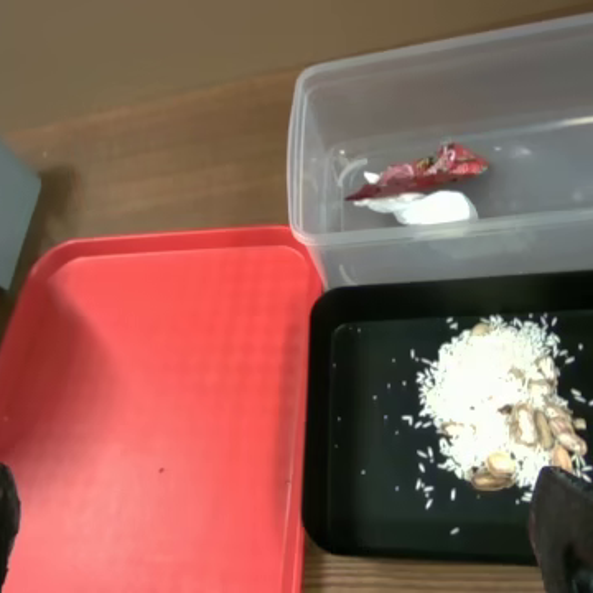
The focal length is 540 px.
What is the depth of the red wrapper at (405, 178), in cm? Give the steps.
Real size ≈ 12.3 cm
Edges: (346, 198), (475, 155)
Size in pixels = √((475 - 346)² + (198 - 155)²) = 136 px
Distance = focal length · real size / size in pixels = 540 · 12.3 / 136 = 48.8 cm
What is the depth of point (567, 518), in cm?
8.3
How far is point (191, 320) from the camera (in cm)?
46.9
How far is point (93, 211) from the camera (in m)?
0.578
